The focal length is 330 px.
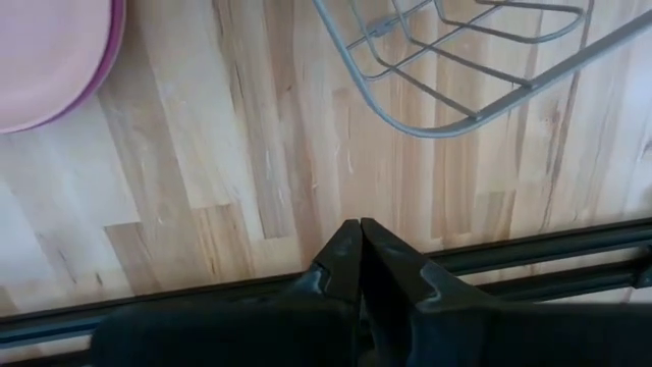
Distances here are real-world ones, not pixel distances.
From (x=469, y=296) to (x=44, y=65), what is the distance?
29.8 centimetres

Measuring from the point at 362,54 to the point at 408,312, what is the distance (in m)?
0.23

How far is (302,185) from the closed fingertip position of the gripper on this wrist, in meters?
0.18

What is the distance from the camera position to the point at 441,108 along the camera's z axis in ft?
0.92

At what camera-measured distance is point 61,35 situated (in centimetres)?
22.4

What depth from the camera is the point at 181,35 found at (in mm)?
235

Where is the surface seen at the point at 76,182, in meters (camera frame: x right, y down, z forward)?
(-0.199, 0.000, 0.263)

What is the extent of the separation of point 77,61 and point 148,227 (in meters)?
0.14

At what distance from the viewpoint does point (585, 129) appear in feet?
1.01

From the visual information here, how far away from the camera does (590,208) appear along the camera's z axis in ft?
1.12

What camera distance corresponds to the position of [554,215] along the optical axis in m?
0.34

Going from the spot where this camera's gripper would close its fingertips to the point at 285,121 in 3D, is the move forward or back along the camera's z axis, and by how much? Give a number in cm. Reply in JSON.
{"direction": "forward", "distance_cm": 15.9}

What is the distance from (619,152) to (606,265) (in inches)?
4.99

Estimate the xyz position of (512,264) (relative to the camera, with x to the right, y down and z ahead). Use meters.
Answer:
(0.191, 0.083, 0.335)

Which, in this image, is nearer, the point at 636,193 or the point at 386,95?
the point at 386,95

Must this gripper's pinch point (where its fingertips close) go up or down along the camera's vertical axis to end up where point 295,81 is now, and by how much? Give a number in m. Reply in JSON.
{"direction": "up", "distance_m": 0.098}

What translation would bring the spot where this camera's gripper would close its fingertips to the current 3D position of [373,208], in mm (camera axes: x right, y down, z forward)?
(34, 5, 200)

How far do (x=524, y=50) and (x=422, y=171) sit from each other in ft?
0.42

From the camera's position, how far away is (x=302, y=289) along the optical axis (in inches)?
2.47

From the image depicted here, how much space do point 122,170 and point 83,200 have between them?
0.141ft

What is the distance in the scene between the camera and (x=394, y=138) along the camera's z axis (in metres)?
0.29

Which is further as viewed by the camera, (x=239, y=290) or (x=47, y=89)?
(x=239, y=290)

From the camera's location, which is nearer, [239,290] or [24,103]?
[24,103]

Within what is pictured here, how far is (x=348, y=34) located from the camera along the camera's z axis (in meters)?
0.25

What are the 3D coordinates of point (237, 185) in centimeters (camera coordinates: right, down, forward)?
(-7.5, 0.2, 28.3)
